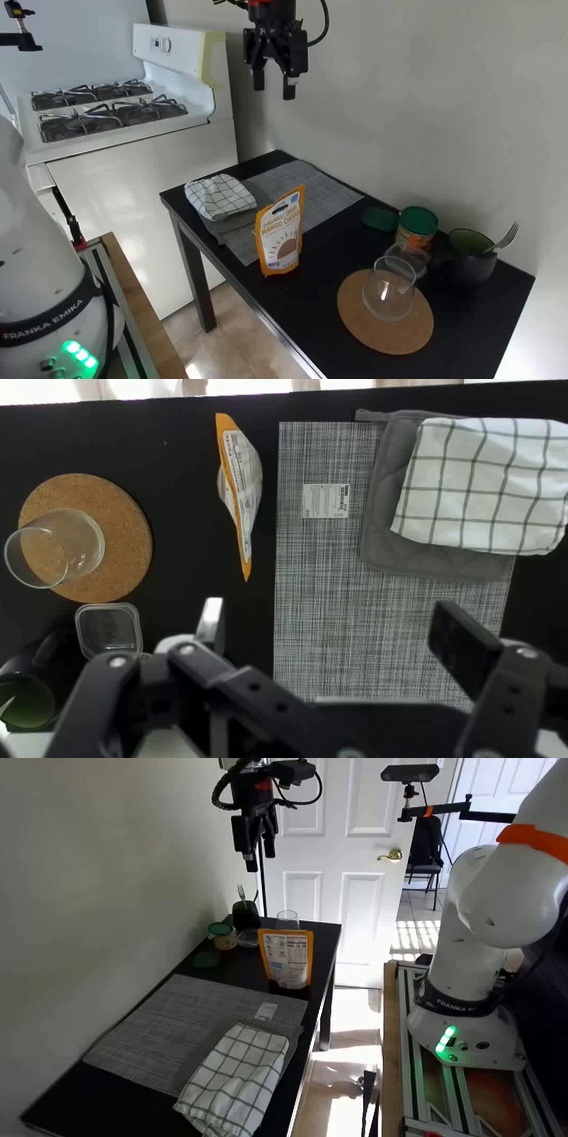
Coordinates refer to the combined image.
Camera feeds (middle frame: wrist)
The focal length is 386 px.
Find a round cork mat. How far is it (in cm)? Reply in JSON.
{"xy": [126, 536], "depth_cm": 52.7}
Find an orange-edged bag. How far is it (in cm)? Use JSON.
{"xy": [243, 484], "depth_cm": 37.8}
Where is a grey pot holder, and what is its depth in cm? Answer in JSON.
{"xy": [418, 561], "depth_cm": 52.2}
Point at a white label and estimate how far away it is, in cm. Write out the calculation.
Position in the image: (327, 501)
Endpoints: (303, 501), (349, 501)
Apparent size = 349 - 303 = 46 px
True size ≈ 6.1 cm
Distance = focal length * true size / apparent size = 386 * 6.1 / 46 = 51.2 cm
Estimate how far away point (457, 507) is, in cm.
47.6
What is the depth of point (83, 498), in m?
0.513
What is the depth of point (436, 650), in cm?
15.4
